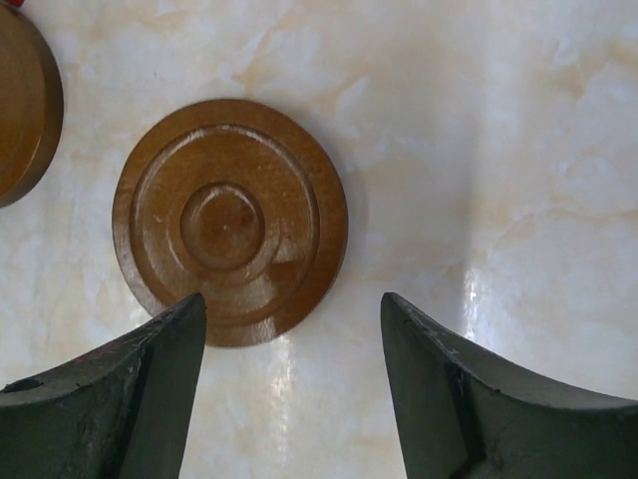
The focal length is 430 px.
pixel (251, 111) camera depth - 7 in
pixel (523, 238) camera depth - 7 in
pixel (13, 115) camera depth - 8 in
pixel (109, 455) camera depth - 3 in
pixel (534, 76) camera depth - 7 in
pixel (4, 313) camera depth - 9 in
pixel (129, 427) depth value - 3 in
